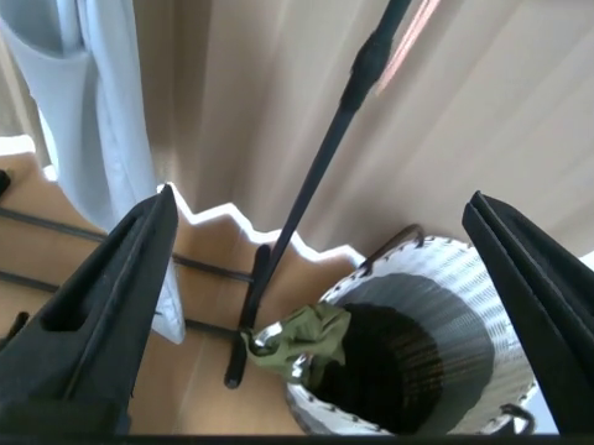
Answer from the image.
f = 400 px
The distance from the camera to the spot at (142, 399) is 90.9 centimeters.
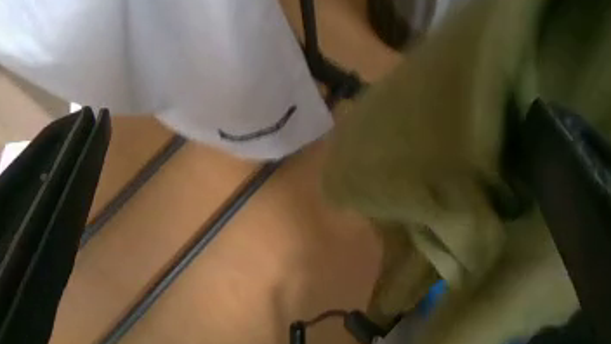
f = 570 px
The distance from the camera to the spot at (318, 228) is 95.8 centimeters.
